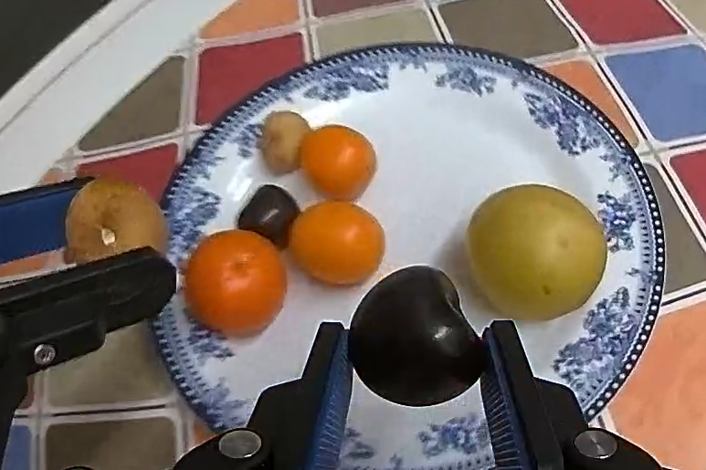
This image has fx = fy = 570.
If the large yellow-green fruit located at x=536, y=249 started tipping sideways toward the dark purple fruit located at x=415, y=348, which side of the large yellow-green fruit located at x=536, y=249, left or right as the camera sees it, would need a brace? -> left
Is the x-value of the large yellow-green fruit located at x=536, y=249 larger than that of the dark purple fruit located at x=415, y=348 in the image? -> yes
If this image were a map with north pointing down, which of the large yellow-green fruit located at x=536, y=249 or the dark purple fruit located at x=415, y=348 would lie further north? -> the dark purple fruit
